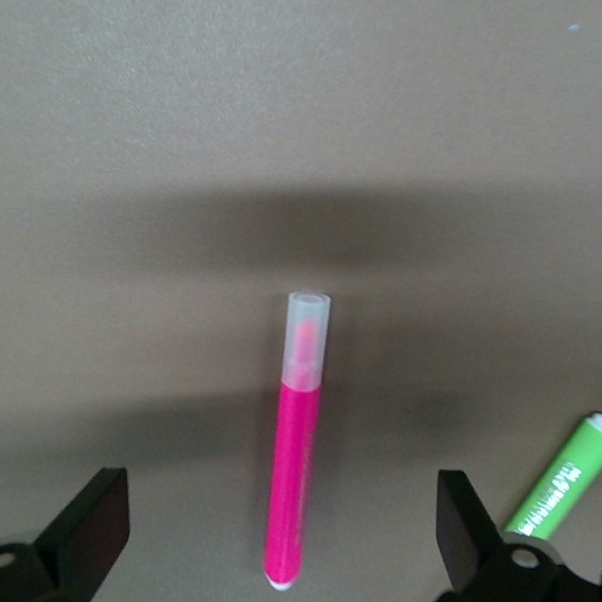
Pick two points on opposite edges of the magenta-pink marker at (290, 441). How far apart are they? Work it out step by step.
True size ≈ 1.6 cm
Edge pixels: (275, 439), (314, 444)
Size in pixels = √((314 - 275)² + (444 - 439)²) = 39 px
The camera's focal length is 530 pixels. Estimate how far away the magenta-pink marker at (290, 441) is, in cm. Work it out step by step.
Depth = focal length · true size / size in pixels = 530 · 1.6 / 39 = 21.7 cm
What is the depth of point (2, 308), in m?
0.191
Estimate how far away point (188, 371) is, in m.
0.205
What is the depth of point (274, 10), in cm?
17.1
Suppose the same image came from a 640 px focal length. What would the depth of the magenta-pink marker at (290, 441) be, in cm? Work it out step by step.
Depth = focal length · true size / size in pixels = 640 · 1.6 / 39 = 26.3 cm
